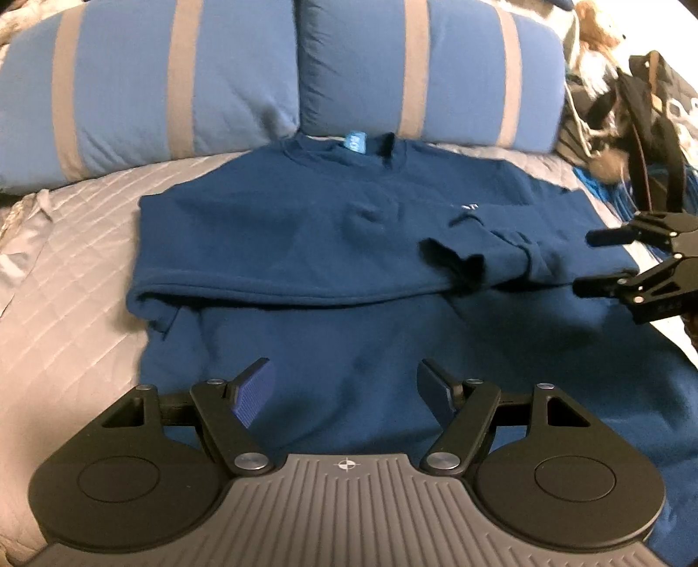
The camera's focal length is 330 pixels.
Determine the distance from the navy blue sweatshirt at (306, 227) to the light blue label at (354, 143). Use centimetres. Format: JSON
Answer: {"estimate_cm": 22.5}
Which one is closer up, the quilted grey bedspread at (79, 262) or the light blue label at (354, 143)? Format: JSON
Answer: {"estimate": "quilted grey bedspread"}
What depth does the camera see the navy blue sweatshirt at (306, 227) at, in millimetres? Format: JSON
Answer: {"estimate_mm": 315}
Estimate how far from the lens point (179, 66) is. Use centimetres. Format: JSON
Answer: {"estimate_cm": 34.8}
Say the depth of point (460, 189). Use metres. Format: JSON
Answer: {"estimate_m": 0.440}
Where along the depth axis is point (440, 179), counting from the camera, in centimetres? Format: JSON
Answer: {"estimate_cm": 45.0}
